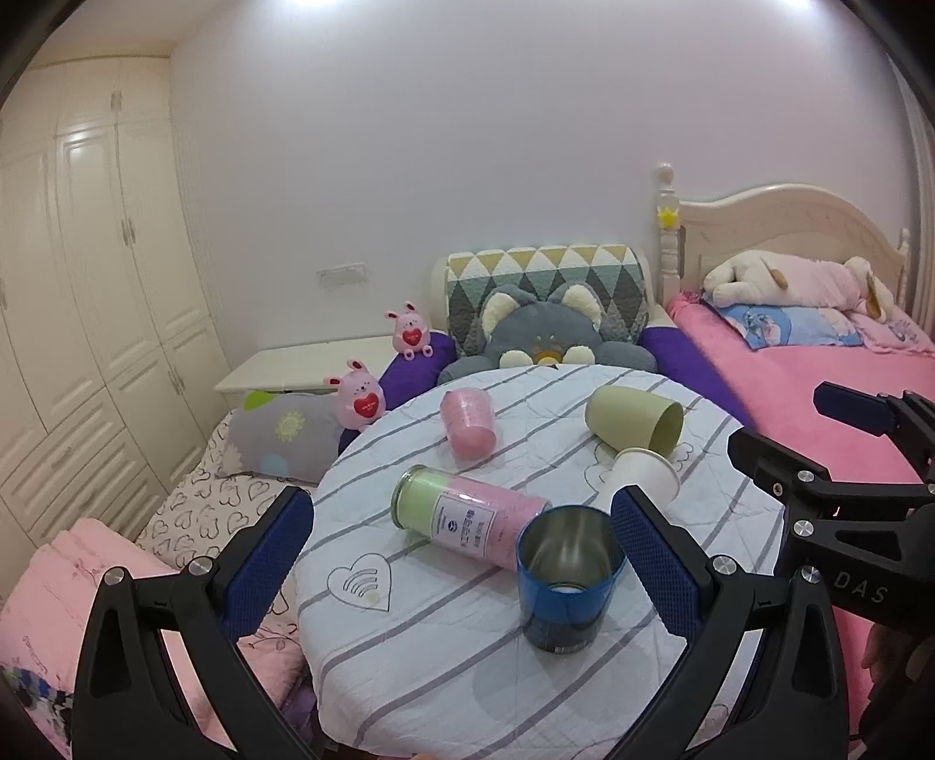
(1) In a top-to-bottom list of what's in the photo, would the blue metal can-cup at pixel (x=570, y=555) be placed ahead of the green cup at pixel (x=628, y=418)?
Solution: No.
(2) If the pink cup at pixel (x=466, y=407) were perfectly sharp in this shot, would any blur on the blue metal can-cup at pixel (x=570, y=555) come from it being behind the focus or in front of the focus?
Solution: In front of the focus.
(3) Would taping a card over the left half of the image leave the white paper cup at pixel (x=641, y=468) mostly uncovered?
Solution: Yes.
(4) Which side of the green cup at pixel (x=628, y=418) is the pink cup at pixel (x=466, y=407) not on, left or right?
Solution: Right.
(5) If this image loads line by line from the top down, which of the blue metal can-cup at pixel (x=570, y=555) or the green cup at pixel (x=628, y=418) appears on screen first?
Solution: The green cup.
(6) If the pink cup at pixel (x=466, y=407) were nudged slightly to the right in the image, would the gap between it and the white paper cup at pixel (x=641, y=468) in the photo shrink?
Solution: Yes.
